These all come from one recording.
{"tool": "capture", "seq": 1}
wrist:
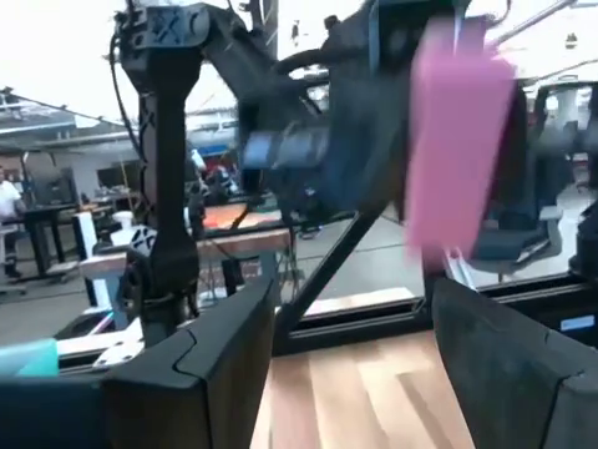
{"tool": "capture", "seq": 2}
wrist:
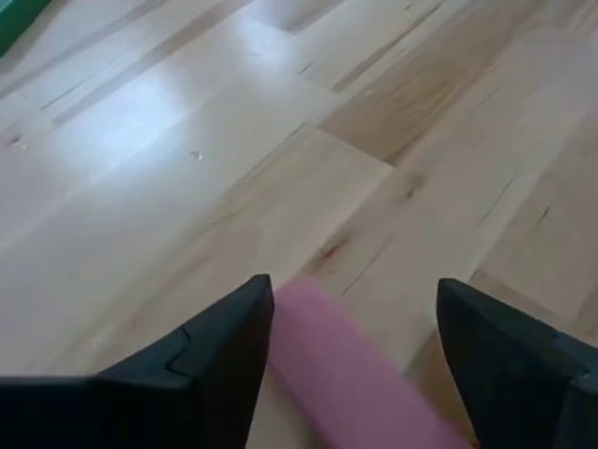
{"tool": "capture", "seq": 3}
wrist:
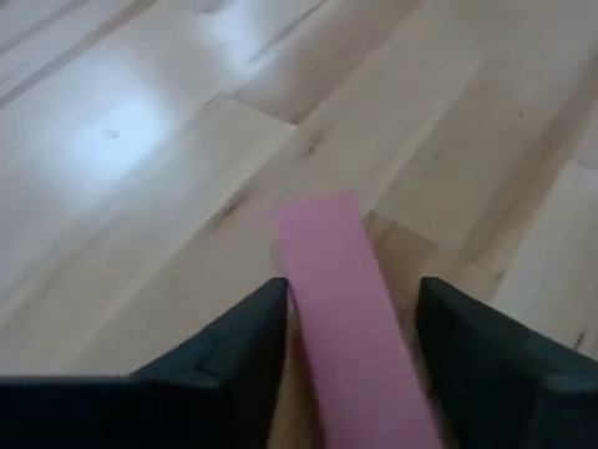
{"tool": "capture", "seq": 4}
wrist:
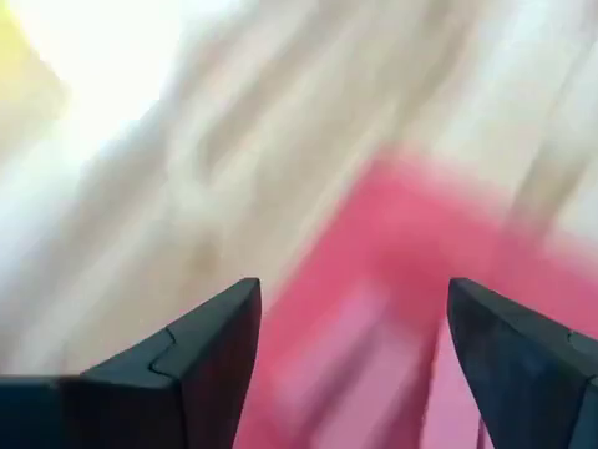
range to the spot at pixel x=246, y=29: 0.30 m
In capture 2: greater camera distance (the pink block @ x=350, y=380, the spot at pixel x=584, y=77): the spot at pixel x=584, y=77
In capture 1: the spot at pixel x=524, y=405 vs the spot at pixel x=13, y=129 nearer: the spot at pixel x=524, y=405
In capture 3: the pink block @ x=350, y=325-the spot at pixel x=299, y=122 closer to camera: the pink block @ x=350, y=325
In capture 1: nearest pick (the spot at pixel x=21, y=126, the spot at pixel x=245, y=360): the spot at pixel x=245, y=360
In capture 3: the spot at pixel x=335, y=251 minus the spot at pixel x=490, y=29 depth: -0.04 m
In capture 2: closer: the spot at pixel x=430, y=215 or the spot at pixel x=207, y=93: the spot at pixel x=430, y=215
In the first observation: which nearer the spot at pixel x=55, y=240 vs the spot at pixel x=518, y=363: the spot at pixel x=518, y=363
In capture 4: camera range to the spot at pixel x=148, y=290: 0.24 m
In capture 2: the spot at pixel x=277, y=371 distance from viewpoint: 0.10 m
